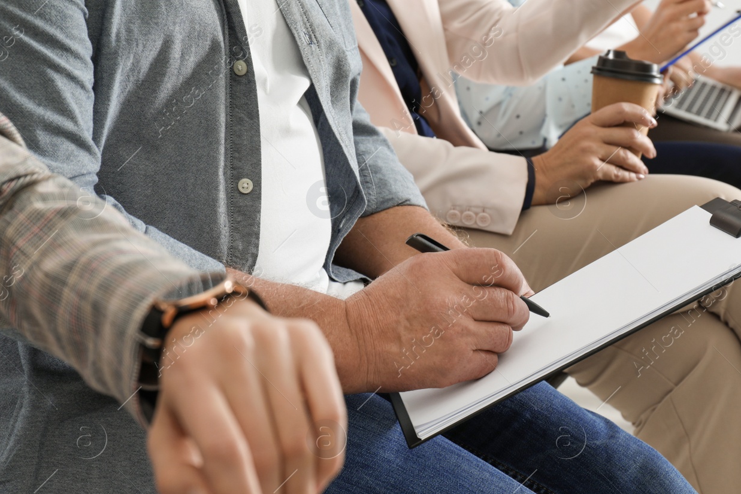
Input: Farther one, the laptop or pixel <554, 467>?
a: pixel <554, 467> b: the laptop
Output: b
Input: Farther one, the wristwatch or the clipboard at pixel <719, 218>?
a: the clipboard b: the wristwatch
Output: a
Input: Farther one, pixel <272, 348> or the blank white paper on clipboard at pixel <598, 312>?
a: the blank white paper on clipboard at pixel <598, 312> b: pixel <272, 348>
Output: a
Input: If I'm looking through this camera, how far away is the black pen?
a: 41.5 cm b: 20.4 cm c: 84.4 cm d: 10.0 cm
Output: c
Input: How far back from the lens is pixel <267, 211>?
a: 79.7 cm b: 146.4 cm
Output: a
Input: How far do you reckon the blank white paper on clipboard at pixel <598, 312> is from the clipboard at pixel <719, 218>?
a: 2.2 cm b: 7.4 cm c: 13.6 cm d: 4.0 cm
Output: c
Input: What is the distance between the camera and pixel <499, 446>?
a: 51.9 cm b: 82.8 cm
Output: b
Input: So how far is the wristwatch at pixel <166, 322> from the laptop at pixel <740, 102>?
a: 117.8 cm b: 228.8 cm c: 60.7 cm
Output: a
